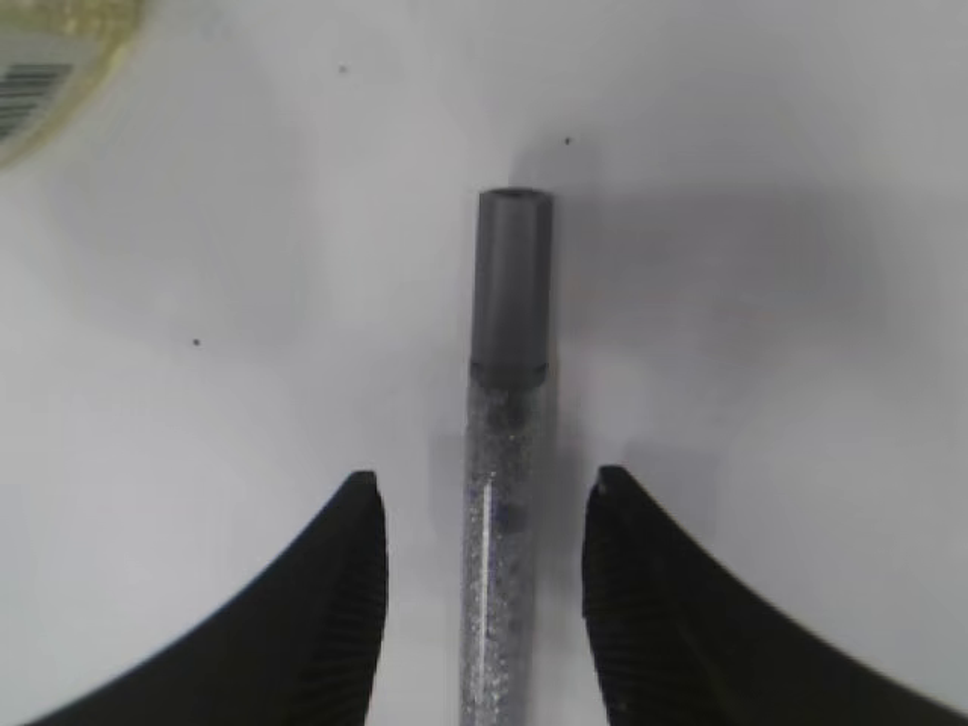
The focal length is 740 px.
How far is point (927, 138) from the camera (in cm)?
11.4
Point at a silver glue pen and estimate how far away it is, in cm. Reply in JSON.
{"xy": [511, 276], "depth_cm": 11.8}
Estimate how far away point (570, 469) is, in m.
0.14
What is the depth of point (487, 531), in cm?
12.9
